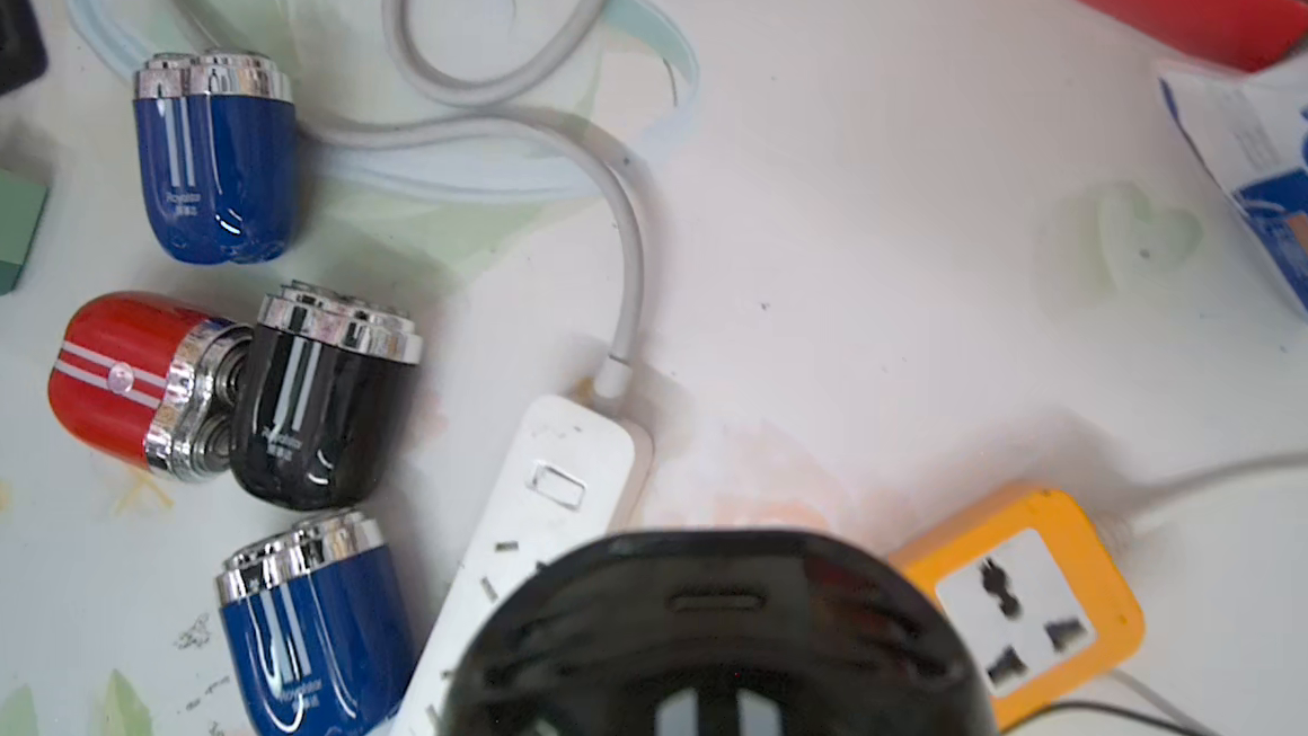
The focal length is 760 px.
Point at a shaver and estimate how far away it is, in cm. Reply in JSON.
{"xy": [212, 104], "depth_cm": 26.0}
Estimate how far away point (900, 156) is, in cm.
26.9
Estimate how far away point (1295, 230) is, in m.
0.226
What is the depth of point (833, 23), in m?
0.278
